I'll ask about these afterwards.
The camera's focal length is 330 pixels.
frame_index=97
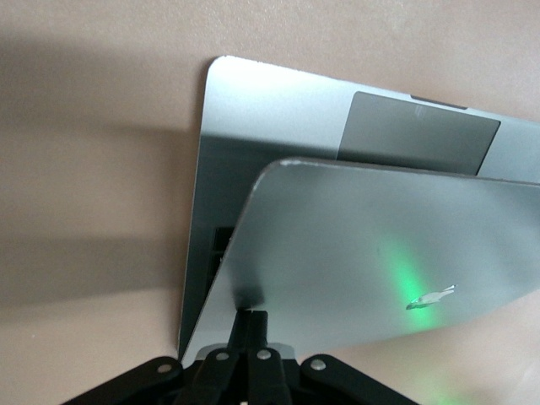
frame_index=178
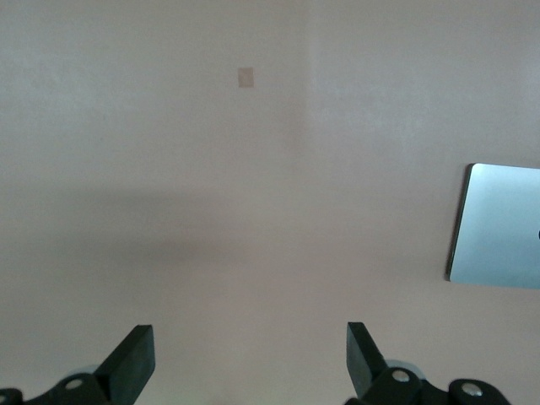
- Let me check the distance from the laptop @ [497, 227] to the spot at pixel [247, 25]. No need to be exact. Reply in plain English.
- Approximately 53 centimetres.
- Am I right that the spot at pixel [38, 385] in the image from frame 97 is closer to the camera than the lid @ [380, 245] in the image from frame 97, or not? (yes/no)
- no
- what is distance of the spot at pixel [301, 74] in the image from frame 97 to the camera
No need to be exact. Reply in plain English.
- Close to 17 centimetres.
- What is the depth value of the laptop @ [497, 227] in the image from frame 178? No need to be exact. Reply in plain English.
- Estimated at 56 centimetres.
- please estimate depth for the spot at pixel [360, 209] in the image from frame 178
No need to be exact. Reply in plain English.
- Around 55 centimetres.
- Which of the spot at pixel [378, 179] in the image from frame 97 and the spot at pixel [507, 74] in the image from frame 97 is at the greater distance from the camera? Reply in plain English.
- The spot at pixel [507, 74] in the image from frame 97 sits farther back.
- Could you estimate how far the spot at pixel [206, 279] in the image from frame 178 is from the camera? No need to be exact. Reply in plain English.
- I'd estimate 57 centimetres.
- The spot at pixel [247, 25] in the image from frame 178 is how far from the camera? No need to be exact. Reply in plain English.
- 50 centimetres, roughly.
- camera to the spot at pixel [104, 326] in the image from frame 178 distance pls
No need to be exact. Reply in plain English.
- That's 59 centimetres.
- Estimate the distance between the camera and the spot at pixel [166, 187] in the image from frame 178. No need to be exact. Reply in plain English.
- Around 54 centimetres.
